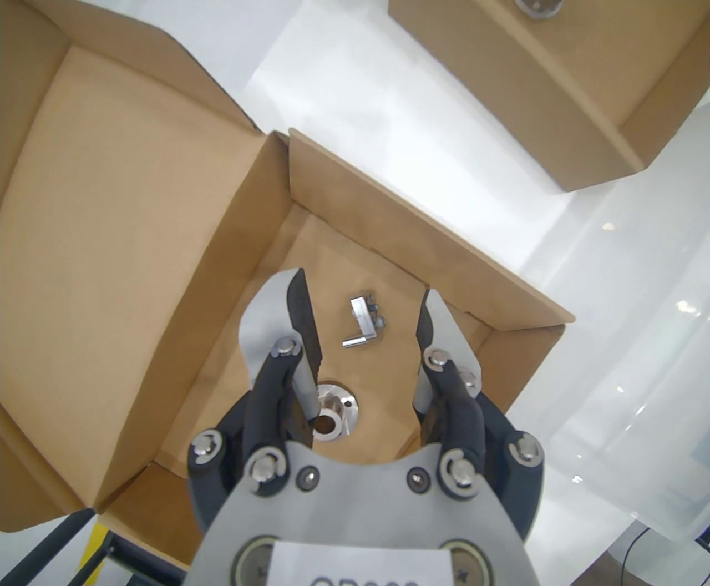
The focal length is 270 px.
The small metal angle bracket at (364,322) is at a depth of 22.0 centimeters.
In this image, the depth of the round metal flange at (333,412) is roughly 22.5 centimeters.
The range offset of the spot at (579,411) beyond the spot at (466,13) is 9.0 centimeters.
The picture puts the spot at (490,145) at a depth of 20.6 centimeters.
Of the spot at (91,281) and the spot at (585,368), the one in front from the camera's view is the spot at (91,281).
